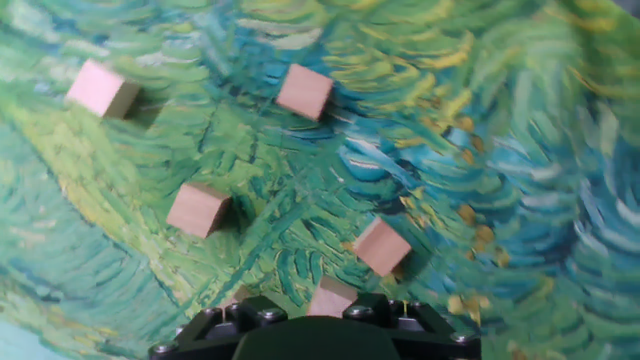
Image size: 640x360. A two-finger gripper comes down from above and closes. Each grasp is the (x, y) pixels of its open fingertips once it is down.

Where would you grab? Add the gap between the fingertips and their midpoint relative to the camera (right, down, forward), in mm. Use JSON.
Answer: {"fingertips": [[171, 192], [237, 220]], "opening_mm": 53, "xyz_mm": [-89, 23, 337]}

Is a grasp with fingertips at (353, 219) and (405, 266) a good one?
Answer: Yes

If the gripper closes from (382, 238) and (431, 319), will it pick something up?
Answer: No

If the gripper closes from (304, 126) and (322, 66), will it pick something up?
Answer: Yes

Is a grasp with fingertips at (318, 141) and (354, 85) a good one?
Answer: No

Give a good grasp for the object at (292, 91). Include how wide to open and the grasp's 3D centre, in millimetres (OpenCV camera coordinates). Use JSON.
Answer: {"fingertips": [[274, 80], [339, 108]], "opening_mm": 52, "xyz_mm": [-12, -59, 330]}

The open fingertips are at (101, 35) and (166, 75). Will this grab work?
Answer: No

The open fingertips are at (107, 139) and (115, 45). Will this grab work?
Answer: Yes

